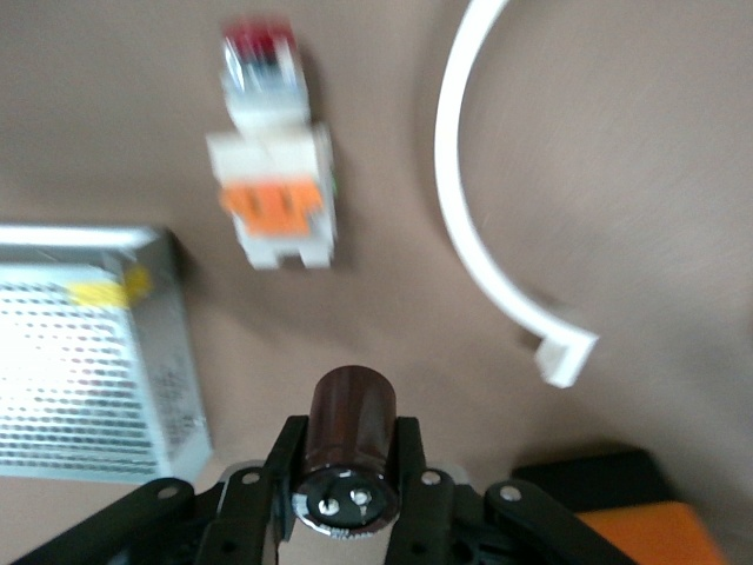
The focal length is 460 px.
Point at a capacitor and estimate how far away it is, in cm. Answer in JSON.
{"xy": [346, 497], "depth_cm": 12.3}
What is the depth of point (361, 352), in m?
0.212
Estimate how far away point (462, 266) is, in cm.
19.1
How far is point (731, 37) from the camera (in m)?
0.150
